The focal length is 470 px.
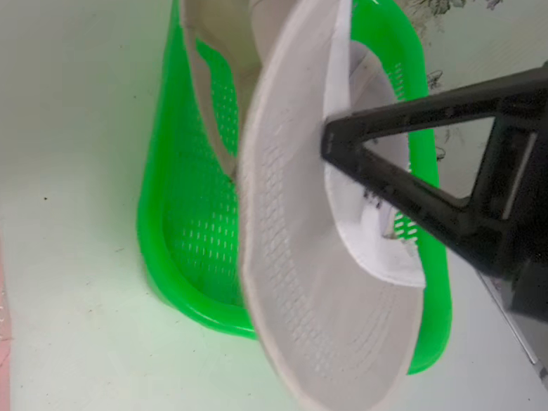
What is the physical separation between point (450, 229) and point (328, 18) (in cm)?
9.0

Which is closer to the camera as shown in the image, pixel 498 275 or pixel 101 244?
pixel 498 275

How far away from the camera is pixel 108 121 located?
41.0 centimetres

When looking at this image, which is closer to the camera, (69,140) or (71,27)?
(69,140)

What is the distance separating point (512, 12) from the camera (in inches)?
24.41

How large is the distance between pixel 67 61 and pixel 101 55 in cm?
3.5

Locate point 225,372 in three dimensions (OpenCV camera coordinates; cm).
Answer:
(-4.2, 12.9, 38.0)

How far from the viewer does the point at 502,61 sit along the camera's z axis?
0.640m

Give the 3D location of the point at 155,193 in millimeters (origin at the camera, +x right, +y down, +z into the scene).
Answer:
(-78, -7, 296)

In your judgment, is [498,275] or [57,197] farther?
[57,197]

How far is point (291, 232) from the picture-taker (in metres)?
0.189

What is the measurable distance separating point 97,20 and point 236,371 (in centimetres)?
33.1

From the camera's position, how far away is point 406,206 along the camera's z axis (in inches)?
7.82

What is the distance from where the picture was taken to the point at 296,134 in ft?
0.616

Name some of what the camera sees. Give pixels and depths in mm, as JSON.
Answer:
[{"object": "cream cap", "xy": [319, 305], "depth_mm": 206}]

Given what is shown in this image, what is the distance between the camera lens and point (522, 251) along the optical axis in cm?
17.3

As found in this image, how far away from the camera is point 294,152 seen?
18.8cm

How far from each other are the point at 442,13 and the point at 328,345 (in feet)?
1.844
